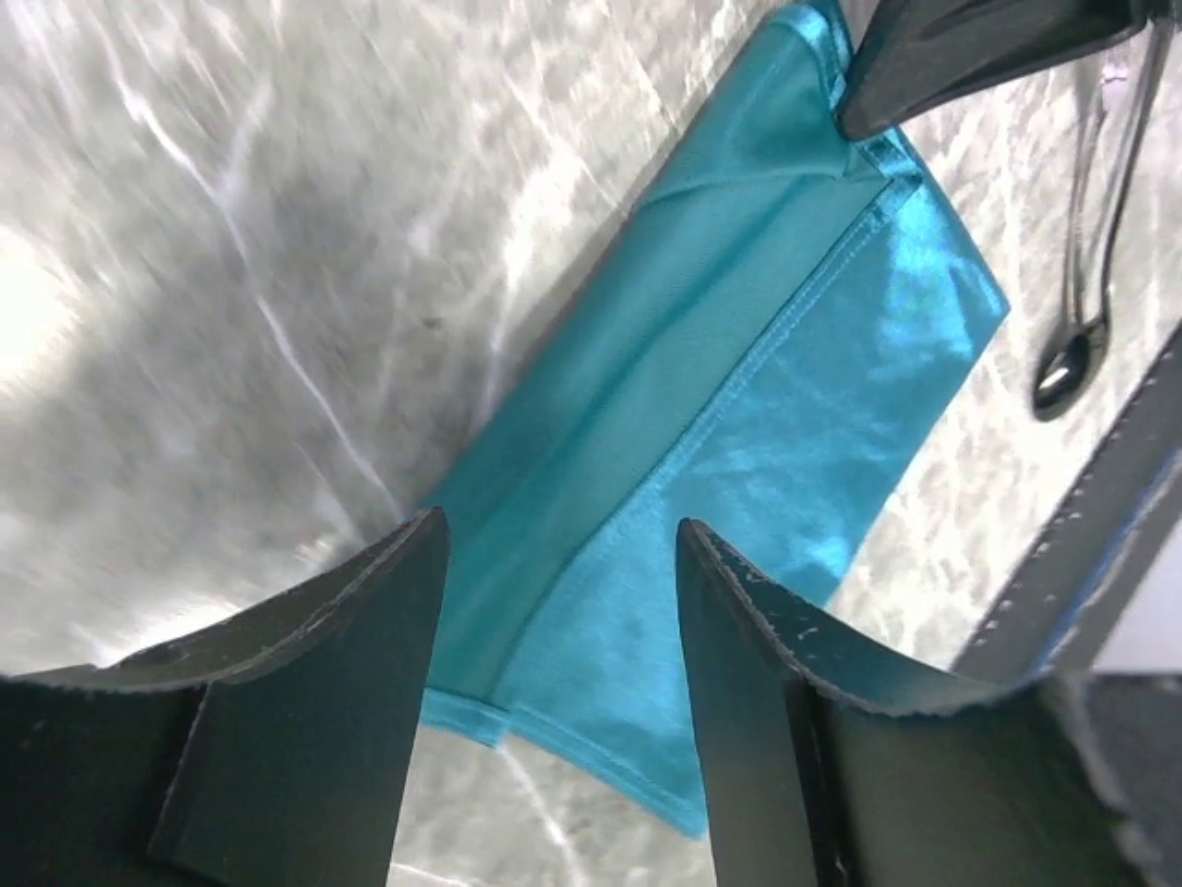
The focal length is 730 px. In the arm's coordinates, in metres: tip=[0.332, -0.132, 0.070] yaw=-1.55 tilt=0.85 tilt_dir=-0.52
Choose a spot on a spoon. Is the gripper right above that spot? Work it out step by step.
Spoon: at (1073, 355)
Going straight down, the gripper lands at: (462, 479)
Error right in the picture: about 0.308 m
Error up in the picture: about 0.028 m
Picture right, in the arm's axes = (cos(yaw), sin(yaw)) = (cos(-1.55), sin(-1.55)) = (0.021, -1.000)
Picture up, in the arm's axes = (-sin(yaw), cos(yaw)) = (1.000, 0.021)
Move = error right * picture right + error up * picture up = 0.308 * (0.021, -1.000) + 0.028 * (1.000, 0.021) = (0.034, -0.307) m
New position = tip + move = (0.332, -0.132) + (0.034, -0.307) = (0.366, -0.439) m
Distance to move = sqrt(0.034^2 + (-0.307)^2) = 0.309 m
Lined up (within 0.02 m)? 0.309 >= 0.02, so no
